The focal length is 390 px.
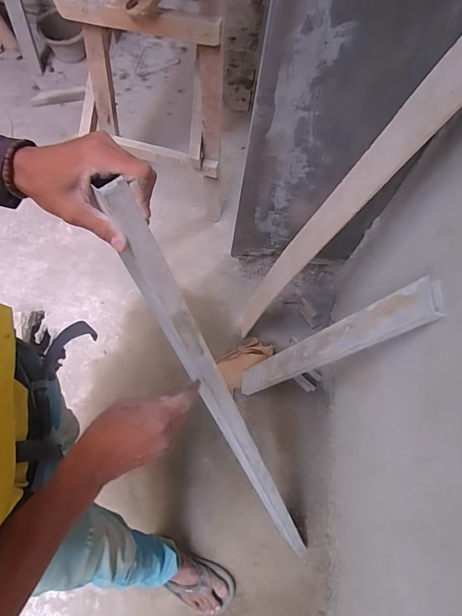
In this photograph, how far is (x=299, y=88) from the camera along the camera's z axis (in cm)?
71.8

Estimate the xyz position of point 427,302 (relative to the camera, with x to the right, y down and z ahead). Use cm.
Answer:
(34.4, -1.3, 70.8)

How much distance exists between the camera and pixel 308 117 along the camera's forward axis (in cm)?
77.4

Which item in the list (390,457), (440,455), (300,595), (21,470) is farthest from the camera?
(300,595)

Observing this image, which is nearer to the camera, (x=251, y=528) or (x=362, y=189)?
(x=362, y=189)

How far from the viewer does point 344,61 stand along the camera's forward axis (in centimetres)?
66.5

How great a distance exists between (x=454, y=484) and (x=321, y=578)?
0.69 metres

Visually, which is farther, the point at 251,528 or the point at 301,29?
the point at 251,528

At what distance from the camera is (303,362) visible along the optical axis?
100.5 centimetres

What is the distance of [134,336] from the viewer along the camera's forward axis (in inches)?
53.93

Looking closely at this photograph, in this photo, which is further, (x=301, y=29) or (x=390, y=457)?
(x=390, y=457)

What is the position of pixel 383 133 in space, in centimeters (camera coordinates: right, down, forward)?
(28.1, -32.5, 71.9)

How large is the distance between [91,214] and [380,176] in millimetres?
566

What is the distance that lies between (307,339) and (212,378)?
525 millimetres

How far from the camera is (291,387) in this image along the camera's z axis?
51.95 inches

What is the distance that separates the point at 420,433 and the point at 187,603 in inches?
30.69

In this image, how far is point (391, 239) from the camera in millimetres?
990

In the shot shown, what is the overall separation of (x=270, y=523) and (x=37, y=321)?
1.02 meters

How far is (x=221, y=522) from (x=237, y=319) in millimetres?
626

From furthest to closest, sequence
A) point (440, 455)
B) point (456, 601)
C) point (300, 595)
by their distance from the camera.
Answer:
point (300, 595) > point (440, 455) > point (456, 601)

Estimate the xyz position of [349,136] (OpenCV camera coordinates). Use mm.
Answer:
(243, -358, 800)

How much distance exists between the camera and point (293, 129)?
31.70 inches

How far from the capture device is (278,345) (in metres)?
1.34
